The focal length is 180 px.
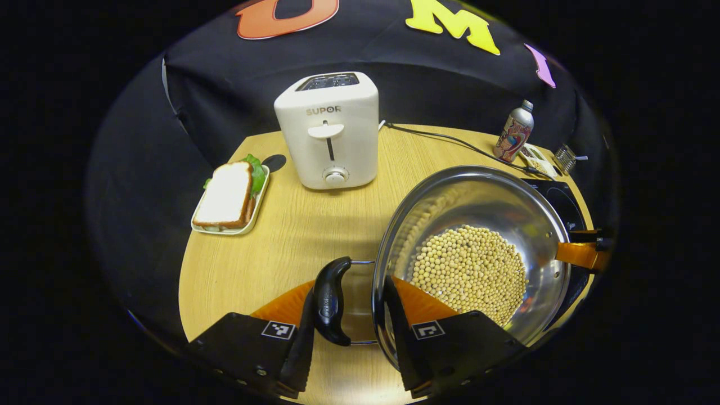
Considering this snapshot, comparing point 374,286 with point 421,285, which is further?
point 421,285

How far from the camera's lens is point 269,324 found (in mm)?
63

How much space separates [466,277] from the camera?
0.535ft

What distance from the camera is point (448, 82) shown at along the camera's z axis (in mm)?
349

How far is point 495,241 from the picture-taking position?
18.4 centimetres

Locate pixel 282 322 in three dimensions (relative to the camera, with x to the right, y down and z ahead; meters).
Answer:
(-0.041, 0.071, 0.072)

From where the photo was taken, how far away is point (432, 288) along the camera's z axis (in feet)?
0.533

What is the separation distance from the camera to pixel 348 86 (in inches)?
6.20

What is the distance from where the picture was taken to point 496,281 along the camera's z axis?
15.2 cm

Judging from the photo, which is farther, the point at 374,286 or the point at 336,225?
the point at 336,225

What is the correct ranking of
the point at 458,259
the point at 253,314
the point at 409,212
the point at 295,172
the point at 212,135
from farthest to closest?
the point at 212,135 > the point at 295,172 > the point at 458,259 > the point at 409,212 > the point at 253,314

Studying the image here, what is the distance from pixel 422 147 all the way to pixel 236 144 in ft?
1.731

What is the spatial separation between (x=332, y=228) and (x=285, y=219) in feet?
0.224

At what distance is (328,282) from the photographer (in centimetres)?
11.7

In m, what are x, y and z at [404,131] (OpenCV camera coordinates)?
(0.108, -0.192, 0.371)

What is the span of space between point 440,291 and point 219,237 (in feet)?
1.006

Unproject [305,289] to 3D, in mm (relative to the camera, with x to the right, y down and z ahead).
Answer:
(-40, 72, 118)

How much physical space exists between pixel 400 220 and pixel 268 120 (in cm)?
48.5

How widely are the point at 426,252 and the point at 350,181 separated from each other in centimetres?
14.7

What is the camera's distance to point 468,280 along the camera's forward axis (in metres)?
0.160

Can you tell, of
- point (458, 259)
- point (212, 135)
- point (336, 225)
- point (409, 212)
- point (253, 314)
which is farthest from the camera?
point (212, 135)

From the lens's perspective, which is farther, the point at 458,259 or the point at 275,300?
the point at 458,259

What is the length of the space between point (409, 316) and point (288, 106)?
21.9 cm
